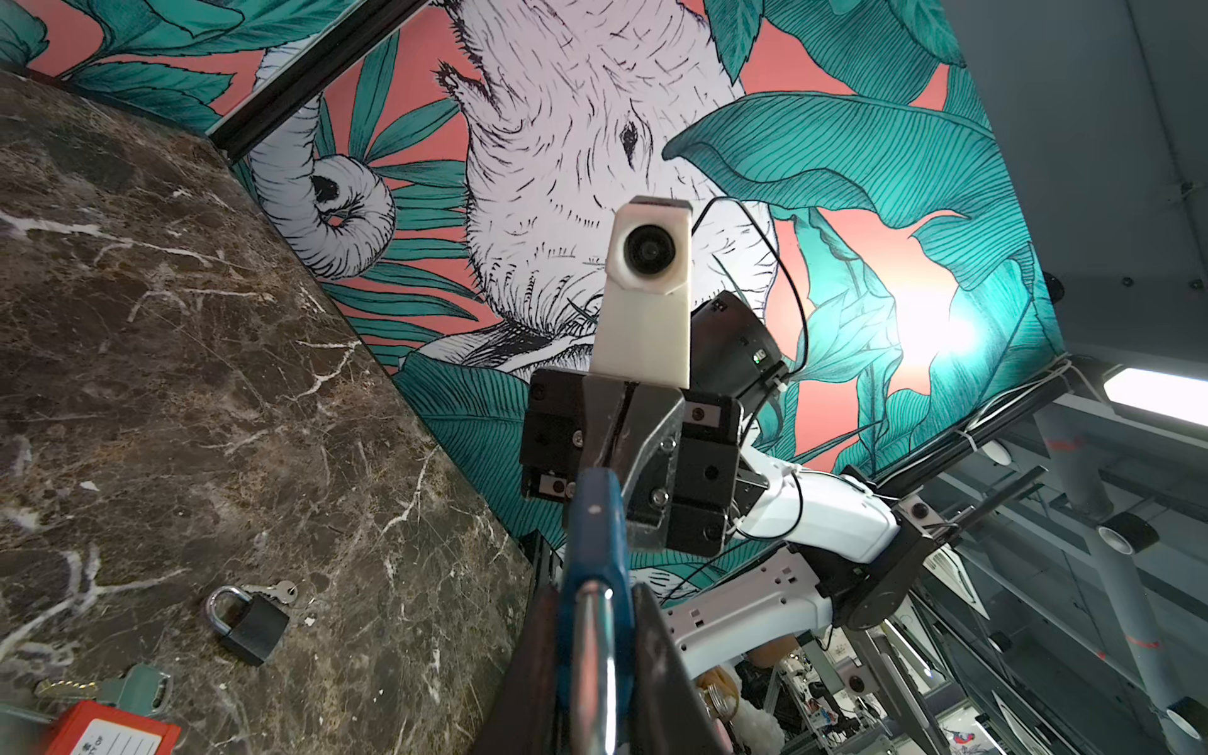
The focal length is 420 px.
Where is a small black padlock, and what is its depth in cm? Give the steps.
Location: (258, 630)
Opposite edges: (208, 596), (275, 644)
Apparent span = √((275 − 208)² + (644 − 596)²) = 82 px
Real span ≈ 5.0 cm
Distance from the camera = focal length × real span / apparent span = 420 × 5.0 / 82 = 25.6 cm
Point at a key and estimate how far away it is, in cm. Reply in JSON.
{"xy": [283, 591], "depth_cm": 31.4}
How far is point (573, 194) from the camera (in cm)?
64.8
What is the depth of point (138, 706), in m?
0.216
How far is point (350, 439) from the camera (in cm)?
46.8
